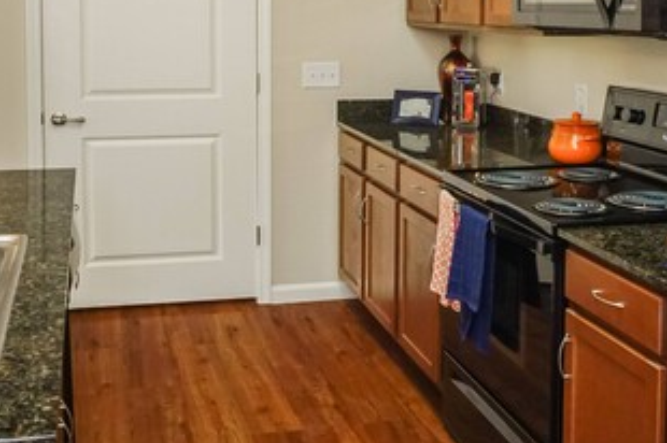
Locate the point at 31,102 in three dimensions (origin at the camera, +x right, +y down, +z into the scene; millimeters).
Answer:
(-1307, -516, 4826)

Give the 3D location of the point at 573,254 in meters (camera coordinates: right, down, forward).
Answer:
(0.55, 0.08, 2.61)

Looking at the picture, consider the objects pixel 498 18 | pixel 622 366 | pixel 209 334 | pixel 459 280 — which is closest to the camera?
pixel 622 366

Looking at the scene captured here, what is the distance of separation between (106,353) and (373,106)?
1676 mm

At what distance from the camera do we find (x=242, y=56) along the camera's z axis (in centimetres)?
506

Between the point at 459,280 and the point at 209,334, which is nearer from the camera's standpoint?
the point at 459,280

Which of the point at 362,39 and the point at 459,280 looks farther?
the point at 362,39

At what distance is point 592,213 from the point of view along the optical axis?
2.76 metres

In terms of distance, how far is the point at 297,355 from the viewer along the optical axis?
176 inches

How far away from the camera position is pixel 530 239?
2781 mm

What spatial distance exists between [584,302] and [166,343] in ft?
8.01

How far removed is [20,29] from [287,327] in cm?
172

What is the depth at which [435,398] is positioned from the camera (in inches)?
156

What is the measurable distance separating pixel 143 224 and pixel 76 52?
0.82 m

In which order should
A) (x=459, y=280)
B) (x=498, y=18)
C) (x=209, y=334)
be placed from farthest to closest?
1. (x=209, y=334)
2. (x=498, y=18)
3. (x=459, y=280)

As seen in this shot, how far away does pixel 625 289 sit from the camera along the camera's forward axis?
2.35 metres

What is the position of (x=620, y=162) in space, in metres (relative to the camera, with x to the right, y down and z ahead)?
(0.89, -0.18, 3.51)

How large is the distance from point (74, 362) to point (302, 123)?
155 centimetres

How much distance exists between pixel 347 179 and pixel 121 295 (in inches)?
45.6

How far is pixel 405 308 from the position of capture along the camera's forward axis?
4.13 meters

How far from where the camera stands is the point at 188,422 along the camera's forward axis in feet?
12.3

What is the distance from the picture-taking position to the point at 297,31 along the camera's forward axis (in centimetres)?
507

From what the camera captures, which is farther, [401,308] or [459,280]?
[401,308]
